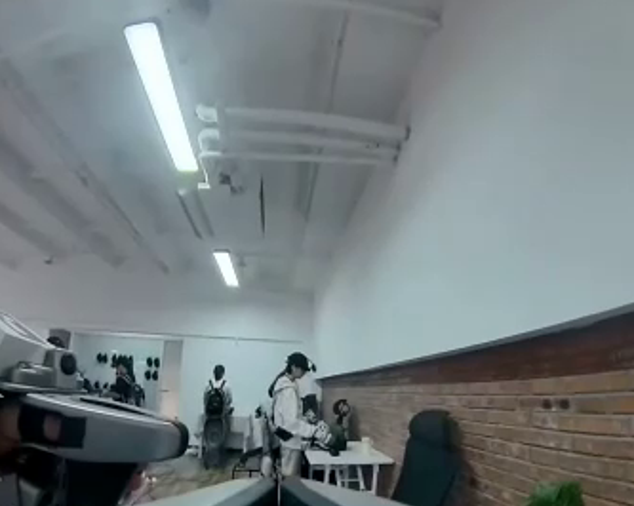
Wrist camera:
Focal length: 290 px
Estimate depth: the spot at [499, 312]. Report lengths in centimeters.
94.8 centimeters

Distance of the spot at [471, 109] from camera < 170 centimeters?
yes

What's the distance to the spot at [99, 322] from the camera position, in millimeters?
4470 millimeters

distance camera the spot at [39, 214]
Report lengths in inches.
124.9 inches

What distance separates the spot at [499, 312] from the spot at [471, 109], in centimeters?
91.3 centimeters

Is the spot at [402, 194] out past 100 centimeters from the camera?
yes

